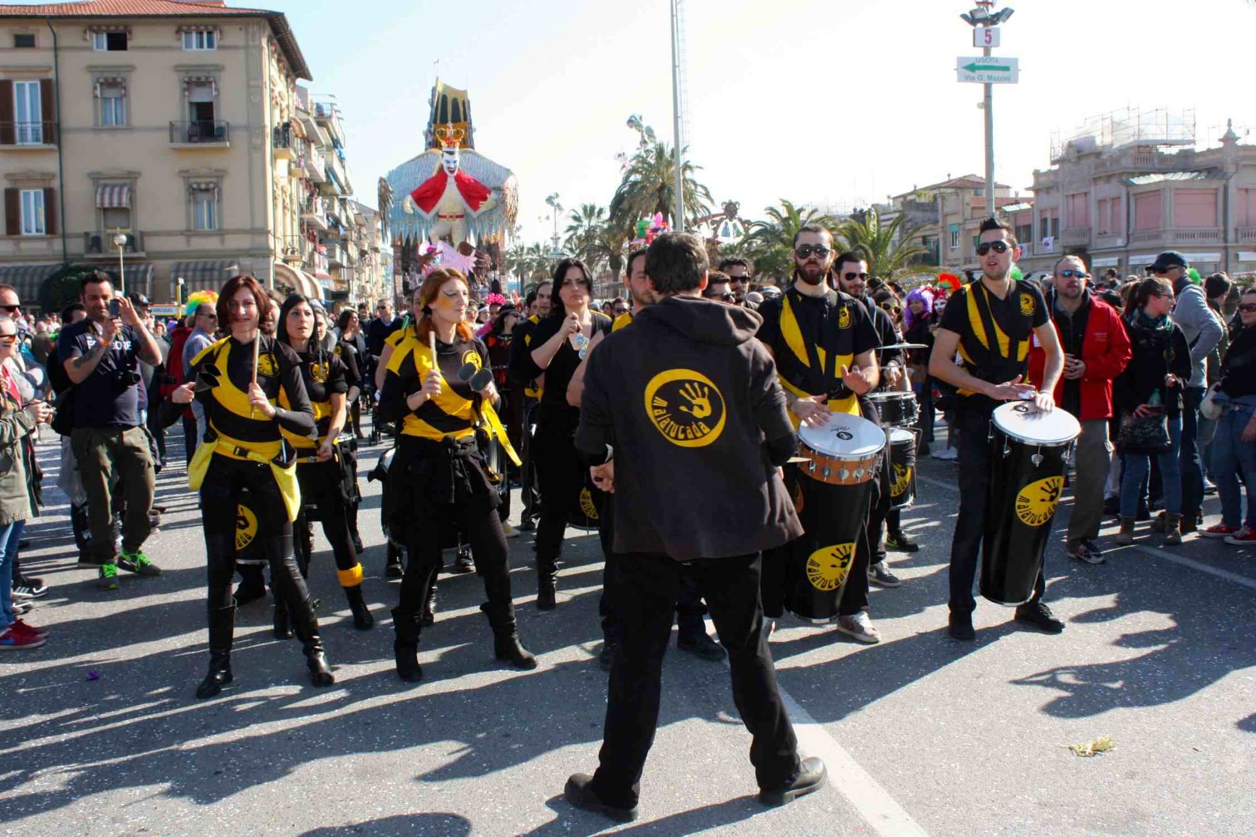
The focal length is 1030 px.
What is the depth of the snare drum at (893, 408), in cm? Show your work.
Endpoints: (867, 397), (916, 397)
True size ~ 28.6 cm
Size in pixels = 916 - 867 = 49 px
Distance = focal length * true size / size in pixels = 1030 * 28.6 / 49 = 601.2 cm
